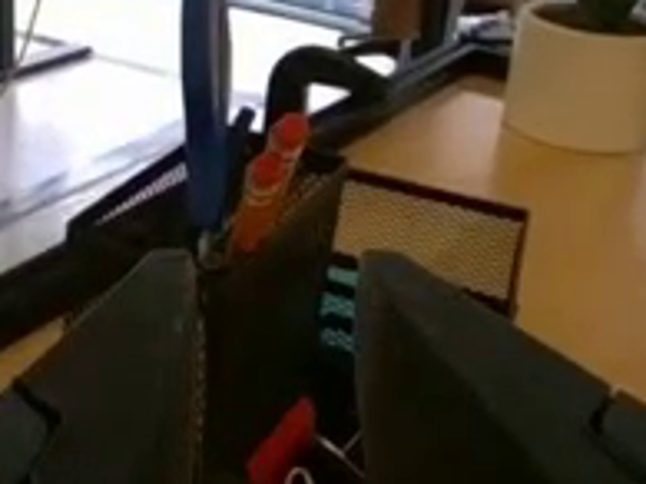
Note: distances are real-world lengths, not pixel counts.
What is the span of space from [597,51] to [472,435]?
2.050 feet

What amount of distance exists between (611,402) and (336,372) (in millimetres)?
321

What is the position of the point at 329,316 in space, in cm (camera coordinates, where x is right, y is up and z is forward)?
(0.1, -2.7, 40.8)

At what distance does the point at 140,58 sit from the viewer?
3338 millimetres

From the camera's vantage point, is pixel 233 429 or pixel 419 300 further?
pixel 233 429

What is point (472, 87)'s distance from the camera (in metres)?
0.786

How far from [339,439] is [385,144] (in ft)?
1.030

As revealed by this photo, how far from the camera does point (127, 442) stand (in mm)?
67

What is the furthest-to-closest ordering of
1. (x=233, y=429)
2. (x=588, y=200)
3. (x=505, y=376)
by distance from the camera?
1. (x=588, y=200)
2. (x=233, y=429)
3. (x=505, y=376)

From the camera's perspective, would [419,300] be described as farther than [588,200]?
No

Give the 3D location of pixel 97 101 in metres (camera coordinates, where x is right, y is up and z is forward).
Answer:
(-0.644, 0.399, 2.986)

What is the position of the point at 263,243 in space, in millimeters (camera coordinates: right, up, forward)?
(-19, 0, 320)

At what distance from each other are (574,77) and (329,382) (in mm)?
353

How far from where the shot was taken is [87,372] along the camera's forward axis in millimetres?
76

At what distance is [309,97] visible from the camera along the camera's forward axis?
27.90 inches

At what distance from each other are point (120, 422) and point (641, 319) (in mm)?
472

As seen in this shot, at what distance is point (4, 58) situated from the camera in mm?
3046

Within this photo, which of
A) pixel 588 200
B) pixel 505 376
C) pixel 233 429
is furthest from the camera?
pixel 588 200

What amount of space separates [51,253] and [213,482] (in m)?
0.165

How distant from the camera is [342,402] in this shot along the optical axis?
1.285ft

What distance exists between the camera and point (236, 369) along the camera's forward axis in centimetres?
32.6

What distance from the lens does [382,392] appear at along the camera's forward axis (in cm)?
9.2

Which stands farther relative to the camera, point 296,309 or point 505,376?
point 296,309
